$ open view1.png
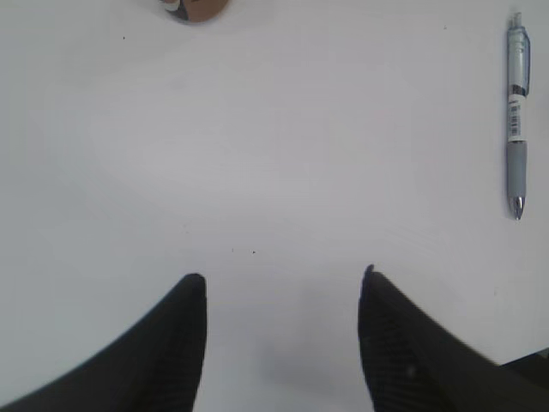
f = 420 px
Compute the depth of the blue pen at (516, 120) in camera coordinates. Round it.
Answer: It's roughly 30 centimeters from the lens.
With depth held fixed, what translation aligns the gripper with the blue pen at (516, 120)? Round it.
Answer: Translate 17 centimeters right and 1 centimeter up.
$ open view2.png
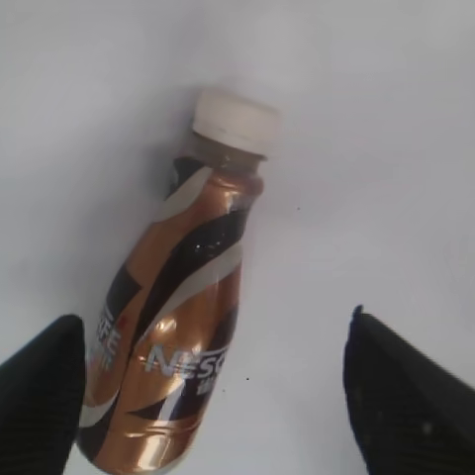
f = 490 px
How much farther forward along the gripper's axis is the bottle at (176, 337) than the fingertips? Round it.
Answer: 6 centimeters.
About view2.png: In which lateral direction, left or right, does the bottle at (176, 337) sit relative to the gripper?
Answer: Left.
